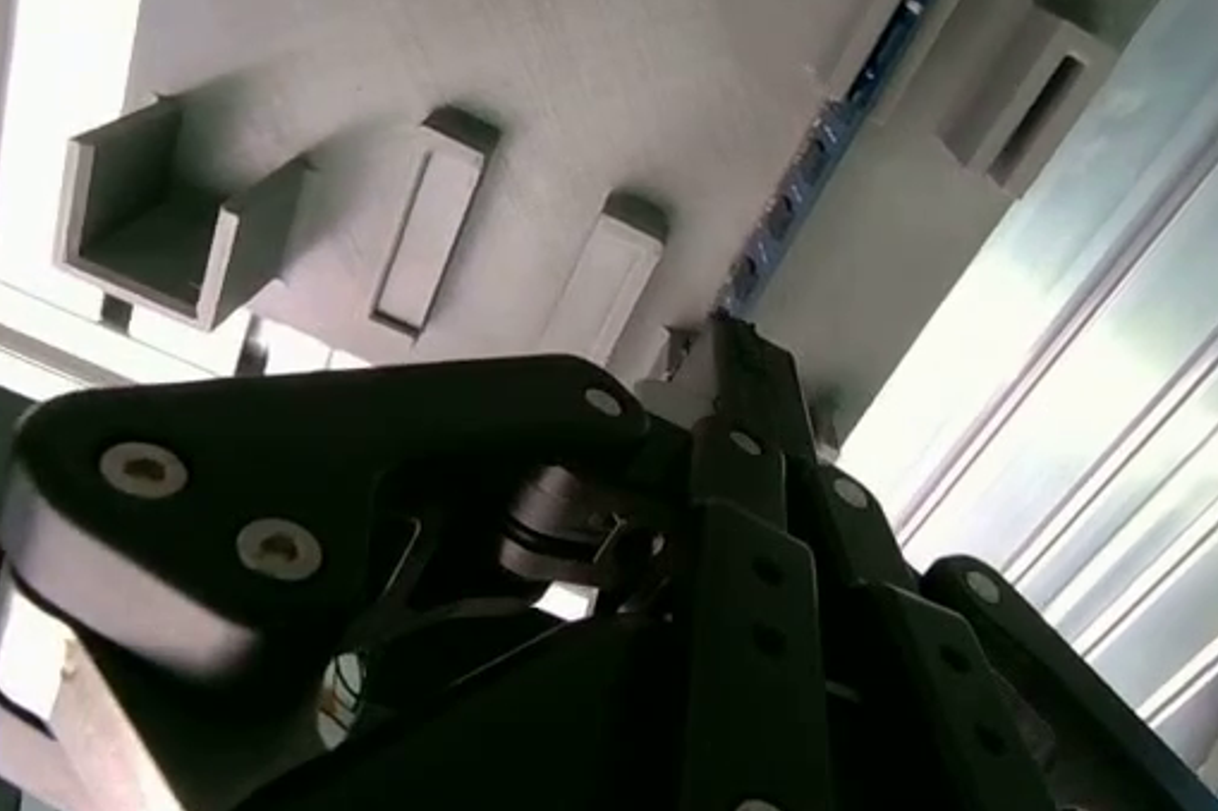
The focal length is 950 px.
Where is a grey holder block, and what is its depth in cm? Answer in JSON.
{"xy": [185, 252], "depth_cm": 23.2}
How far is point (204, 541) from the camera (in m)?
0.073
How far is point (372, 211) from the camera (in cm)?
24.1
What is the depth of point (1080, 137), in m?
0.228
